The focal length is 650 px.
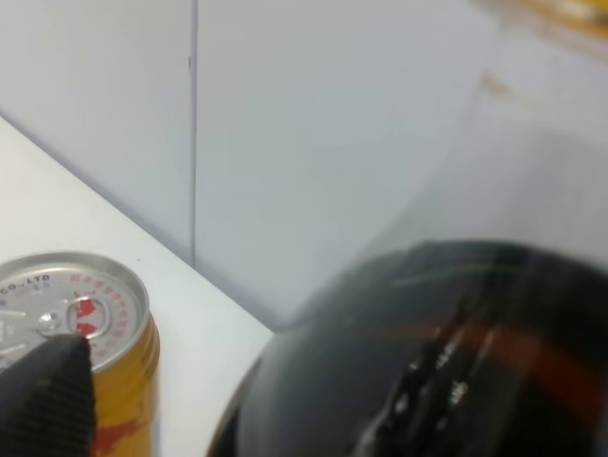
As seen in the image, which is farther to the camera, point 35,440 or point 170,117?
point 170,117

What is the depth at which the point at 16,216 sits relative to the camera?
0.395 m

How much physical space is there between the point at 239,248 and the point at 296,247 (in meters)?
0.045

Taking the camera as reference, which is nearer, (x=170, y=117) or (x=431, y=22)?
(x=431, y=22)

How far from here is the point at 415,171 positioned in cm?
24.3

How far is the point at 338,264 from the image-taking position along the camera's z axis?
295 mm

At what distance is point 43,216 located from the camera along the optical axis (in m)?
0.399

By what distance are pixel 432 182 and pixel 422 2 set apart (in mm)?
64

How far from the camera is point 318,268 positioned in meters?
0.306

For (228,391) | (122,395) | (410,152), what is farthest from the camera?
(228,391)

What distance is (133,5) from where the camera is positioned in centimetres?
32.8

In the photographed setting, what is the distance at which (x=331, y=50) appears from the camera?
0.248 metres

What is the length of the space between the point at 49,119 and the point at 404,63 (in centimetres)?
30.9

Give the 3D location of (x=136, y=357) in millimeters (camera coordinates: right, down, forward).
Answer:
(-47, 36, 185)

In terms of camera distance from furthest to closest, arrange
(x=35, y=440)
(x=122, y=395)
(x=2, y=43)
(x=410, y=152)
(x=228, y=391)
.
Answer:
1. (x=2, y=43)
2. (x=228, y=391)
3. (x=410, y=152)
4. (x=122, y=395)
5. (x=35, y=440)

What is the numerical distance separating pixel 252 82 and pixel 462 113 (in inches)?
4.08

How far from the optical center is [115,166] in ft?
1.343

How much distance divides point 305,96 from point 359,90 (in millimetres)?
29

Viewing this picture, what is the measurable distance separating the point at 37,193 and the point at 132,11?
150 mm

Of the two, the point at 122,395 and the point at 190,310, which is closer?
the point at 122,395

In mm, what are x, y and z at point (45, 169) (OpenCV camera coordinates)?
(-175, -40, 447)

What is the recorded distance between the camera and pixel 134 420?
19.6cm

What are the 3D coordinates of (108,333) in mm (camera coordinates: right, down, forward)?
(-54, 29, 183)
